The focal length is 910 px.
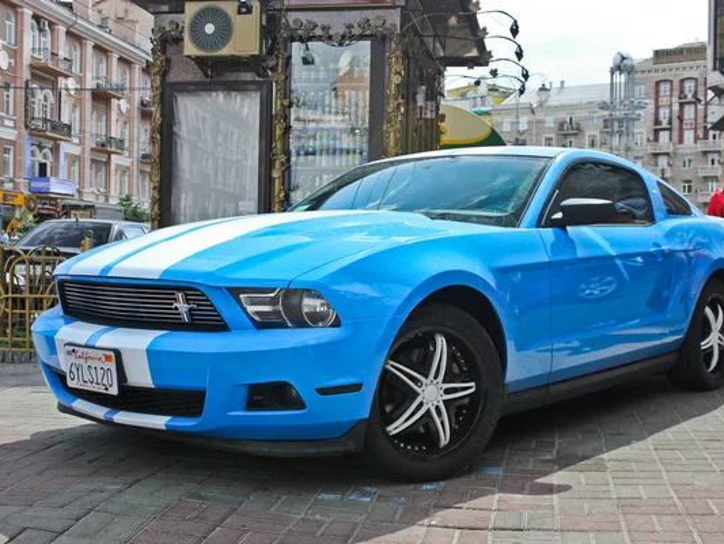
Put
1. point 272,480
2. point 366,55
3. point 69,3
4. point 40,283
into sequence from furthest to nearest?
point 69,3, point 366,55, point 40,283, point 272,480

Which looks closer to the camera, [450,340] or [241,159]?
[450,340]

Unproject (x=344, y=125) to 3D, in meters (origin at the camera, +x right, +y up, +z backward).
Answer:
(-0.22, 1.85, -11.44)

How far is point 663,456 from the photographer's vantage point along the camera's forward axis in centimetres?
413

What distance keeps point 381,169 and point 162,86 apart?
7394mm

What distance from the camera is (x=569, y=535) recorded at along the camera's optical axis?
3031 mm

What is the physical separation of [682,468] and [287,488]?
1707mm

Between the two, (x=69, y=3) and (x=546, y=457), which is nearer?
(x=546, y=457)

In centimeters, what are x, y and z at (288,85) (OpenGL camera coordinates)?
(-93, 237, -1147)

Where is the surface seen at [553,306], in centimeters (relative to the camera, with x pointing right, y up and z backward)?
(87, -16, -414)

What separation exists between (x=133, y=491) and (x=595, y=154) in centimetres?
304

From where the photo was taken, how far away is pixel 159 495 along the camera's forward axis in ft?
11.2

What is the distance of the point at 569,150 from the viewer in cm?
477

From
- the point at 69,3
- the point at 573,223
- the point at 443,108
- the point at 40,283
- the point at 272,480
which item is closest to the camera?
the point at 272,480

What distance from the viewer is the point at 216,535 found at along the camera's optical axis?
2991 mm

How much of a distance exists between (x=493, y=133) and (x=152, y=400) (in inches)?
585

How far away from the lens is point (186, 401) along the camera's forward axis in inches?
133

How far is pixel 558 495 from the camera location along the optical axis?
3487 mm

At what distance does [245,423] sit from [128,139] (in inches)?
2244

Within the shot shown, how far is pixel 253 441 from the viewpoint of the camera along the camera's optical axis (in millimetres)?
3336

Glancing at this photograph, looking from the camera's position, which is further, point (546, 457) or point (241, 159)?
point (241, 159)

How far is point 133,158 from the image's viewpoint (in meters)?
58.3

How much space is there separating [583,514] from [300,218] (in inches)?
67.9
